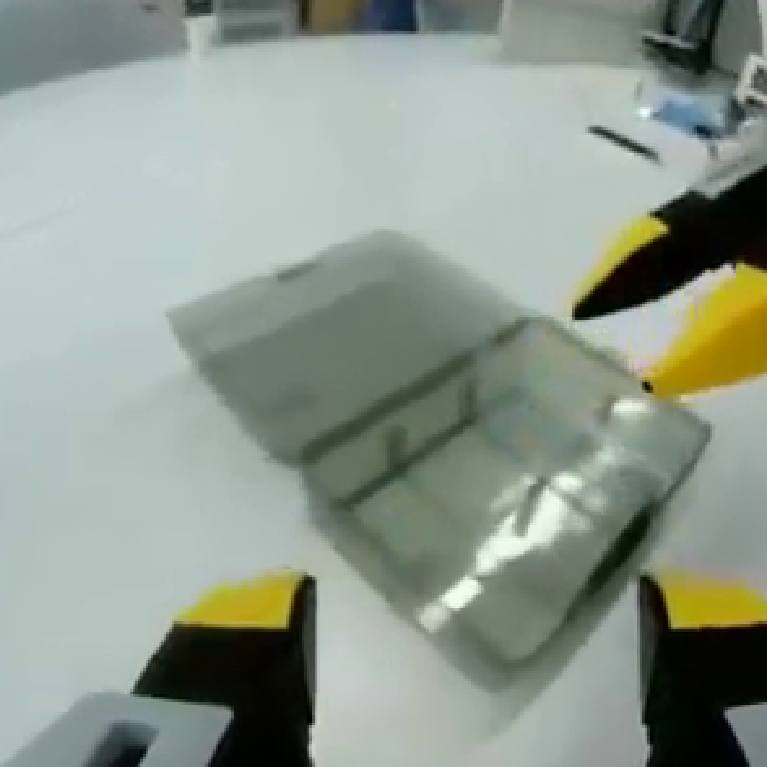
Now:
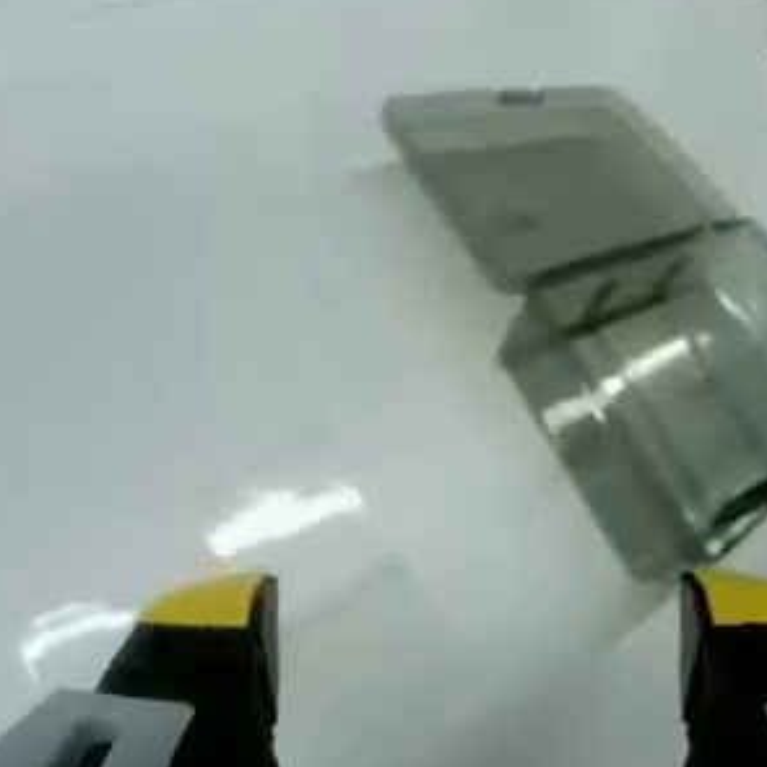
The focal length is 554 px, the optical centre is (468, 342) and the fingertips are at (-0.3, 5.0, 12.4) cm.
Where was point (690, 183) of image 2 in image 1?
[468, 301]
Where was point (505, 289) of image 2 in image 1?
[290, 467]
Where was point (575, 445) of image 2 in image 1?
[402, 587]
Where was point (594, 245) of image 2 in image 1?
[365, 401]
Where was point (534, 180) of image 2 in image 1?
[315, 348]
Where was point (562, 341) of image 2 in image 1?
[353, 504]
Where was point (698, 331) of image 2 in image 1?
[524, 435]
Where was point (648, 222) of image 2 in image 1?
[424, 357]
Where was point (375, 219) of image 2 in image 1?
[174, 430]
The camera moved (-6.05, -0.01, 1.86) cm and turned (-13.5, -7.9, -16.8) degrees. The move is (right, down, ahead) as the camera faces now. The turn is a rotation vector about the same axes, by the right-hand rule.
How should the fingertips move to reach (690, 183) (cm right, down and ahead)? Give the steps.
Match in image 1: (468, 301)
Lens distortion: too large to triangulate
Depth ~ 28.9 cm
Right of the camera ~ 12.7 cm
Down from the camera ~ -9.1 cm
From the fingertips = (right, down, depth) - fingertips = (12.7, -9.1, 28.9) - (-0.3, 5.0, 12.4) = (13.0, -14.1, 16.5) cm
Would closing now pinch that exact spot? no
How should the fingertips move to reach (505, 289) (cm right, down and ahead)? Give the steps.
Match in image 1: (290, 467)
Lens distortion: too large to triangulate
Depth ~ 20.5 cm
Right of the camera = (x - centre x) * depth / focal length = (505 - 468) * 20.5 / 554 = 1.4 cm
Down from the camera = (y - centre y) * depth / focal length = (289 - 342) * 20.5 / 554 = -2.0 cm
From the fingertips = (right, down, depth) - fingertips = (1.4, -2.0, 20.5) - (-0.3, 5.0, 12.4) = (1.7, -7.0, 8.1) cm
Would closing now pinch that exact spot? no
